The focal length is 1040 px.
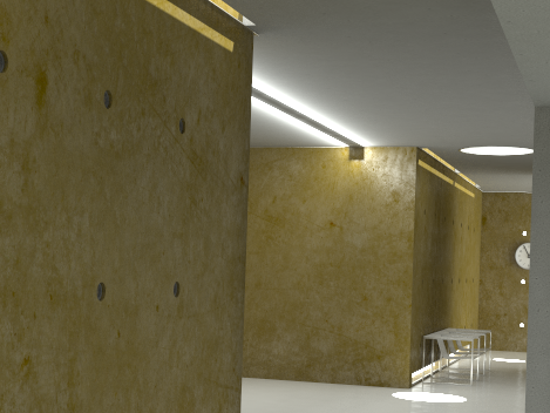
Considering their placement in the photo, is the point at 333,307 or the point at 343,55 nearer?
the point at 343,55

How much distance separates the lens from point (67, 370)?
5.05m

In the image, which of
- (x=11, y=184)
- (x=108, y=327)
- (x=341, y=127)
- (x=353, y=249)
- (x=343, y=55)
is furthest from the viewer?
(x=353, y=249)

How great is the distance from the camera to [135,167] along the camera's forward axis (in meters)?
5.76

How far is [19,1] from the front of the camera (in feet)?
15.2

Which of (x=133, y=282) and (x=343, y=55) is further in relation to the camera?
(x=343, y=55)

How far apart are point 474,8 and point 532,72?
4.03ft

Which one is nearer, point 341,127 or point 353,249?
point 341,127

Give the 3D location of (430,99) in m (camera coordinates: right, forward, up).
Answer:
(1.53, 10.28, 1.05)

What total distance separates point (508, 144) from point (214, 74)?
25.1 feet

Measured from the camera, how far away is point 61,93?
16.3ft

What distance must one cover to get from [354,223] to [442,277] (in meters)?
2.98

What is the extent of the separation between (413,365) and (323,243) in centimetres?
210

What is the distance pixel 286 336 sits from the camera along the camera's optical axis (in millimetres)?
14596

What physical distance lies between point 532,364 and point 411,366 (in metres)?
7.59

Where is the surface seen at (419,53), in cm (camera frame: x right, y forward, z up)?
(112, 814, 119)

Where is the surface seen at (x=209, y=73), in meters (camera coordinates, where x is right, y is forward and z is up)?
(-0.43, 6.81, 0.86)

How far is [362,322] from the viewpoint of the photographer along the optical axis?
14.3 metres

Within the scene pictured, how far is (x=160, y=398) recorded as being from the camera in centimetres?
612

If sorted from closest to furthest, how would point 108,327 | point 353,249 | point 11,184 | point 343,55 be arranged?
point 11,184 < point 108,327 < point 343,55 < point 353,249

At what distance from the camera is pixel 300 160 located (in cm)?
1470

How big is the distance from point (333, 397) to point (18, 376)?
860 cm

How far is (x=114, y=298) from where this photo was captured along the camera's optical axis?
18.2 ft
